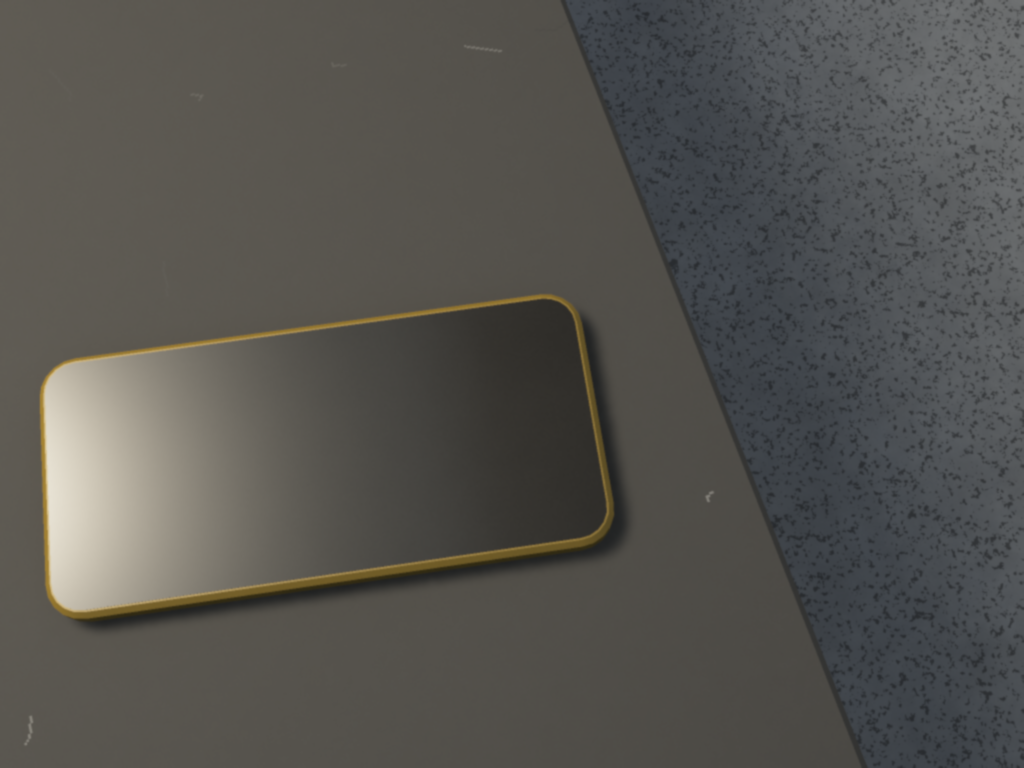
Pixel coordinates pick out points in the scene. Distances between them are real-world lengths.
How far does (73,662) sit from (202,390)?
80 millimetres

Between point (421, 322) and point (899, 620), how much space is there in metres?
0.682

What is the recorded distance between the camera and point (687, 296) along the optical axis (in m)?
1.042

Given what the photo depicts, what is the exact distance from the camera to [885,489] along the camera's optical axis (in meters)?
0.990

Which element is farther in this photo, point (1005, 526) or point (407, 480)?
point (1005, 526)

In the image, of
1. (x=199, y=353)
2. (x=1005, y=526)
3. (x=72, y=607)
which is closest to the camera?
(x=72, y=607)

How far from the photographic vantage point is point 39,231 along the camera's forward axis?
39.5 centimetres

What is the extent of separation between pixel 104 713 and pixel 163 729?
0.054ft

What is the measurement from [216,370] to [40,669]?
3.61 inches

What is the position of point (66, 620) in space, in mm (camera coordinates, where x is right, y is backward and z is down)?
(-119, -358, 63)

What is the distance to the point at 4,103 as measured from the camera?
0.410 metres

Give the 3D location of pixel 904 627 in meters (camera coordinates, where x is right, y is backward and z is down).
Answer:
(0.281, -0.957, 0.174)

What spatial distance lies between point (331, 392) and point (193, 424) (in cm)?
3.9

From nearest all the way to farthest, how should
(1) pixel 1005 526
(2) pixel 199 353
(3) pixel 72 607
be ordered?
(3) pixel 72 607
(2) pixel 199 353
(1) pixel 1005 526

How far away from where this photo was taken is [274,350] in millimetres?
374

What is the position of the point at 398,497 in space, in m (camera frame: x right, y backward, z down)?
(-0.031, -0.360, 0.031)

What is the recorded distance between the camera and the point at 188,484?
36.1 centimetres

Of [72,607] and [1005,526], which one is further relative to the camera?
[1005,526]

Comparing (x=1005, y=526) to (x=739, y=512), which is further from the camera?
(x=1005, y=526)

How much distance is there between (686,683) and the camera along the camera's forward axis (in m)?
0.351

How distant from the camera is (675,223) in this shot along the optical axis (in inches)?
41.83

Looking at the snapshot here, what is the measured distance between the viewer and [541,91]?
0.410m

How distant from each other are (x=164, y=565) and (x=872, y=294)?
791 millimetres
